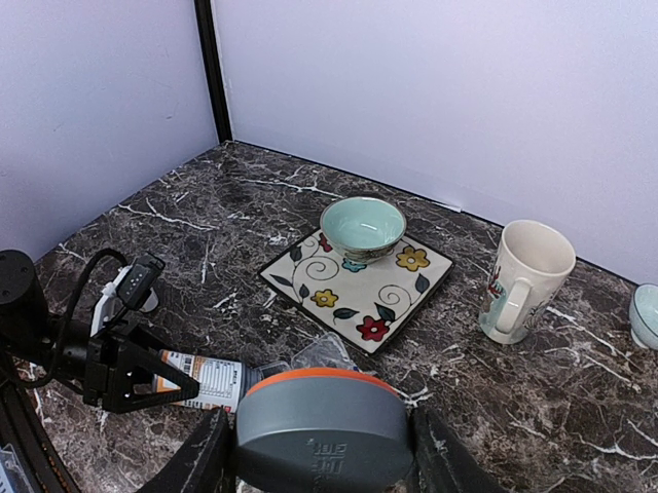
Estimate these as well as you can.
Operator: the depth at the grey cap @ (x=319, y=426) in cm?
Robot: 7.4 centimetres
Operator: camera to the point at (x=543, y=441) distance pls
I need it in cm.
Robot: 29.6 centimetres
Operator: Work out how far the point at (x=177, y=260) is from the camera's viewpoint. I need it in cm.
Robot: 55.0 centimetres
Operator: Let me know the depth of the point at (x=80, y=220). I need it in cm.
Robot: 67.9 centimetres
